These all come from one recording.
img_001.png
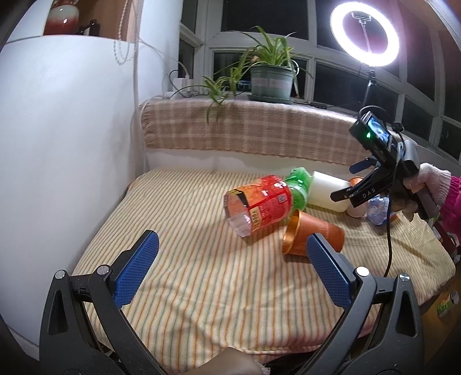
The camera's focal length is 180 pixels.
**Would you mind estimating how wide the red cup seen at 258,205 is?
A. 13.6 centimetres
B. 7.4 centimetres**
B

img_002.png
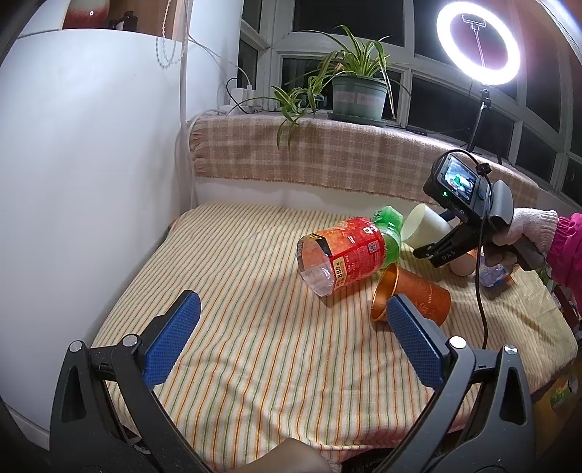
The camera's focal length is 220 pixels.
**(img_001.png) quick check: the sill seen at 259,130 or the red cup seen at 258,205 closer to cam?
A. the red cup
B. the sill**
A

